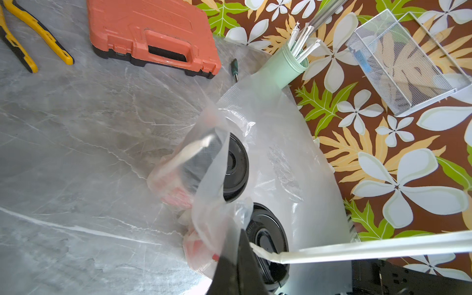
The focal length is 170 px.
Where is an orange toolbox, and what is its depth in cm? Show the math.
Location: (158, 32)
Endpoints: (88, 23), (214, 42)
Size in pixels = sqrt((214 - 88)^2 + (42 - 23)^2) = 127 px
True size: about 26.4 cm
Depth = focal length * true size / size in pixels = 170 * 26.4 / 127 = 35.3 cm
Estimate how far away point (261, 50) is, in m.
0.754
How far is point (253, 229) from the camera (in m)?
0.177
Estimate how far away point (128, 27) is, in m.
0.314
